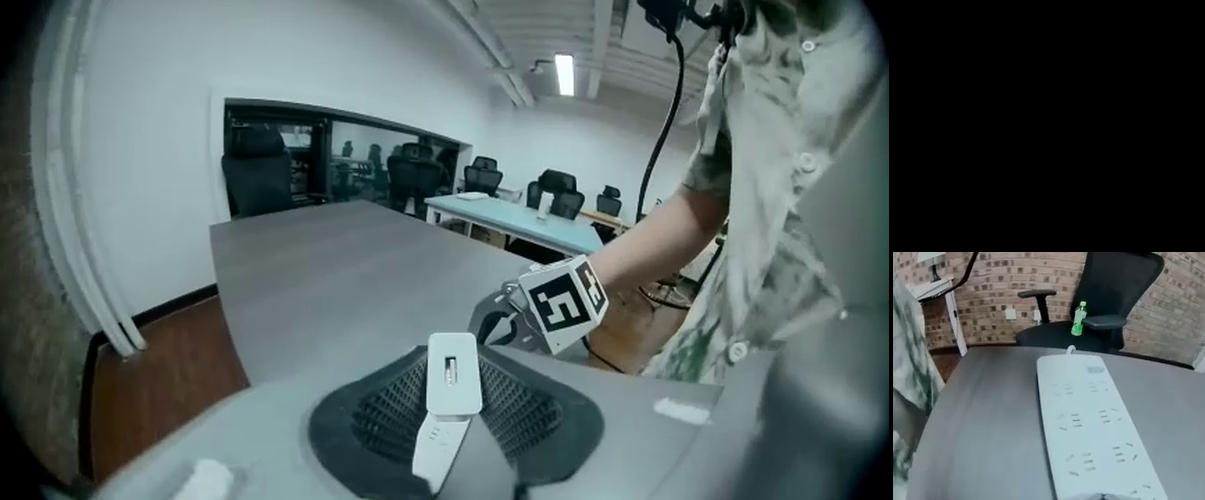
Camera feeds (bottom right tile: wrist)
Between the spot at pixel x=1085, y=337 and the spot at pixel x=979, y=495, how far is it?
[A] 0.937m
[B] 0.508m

A

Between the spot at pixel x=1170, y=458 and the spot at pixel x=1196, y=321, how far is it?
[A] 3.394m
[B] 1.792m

B

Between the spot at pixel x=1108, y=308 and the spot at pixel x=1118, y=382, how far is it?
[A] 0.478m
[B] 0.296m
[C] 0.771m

C

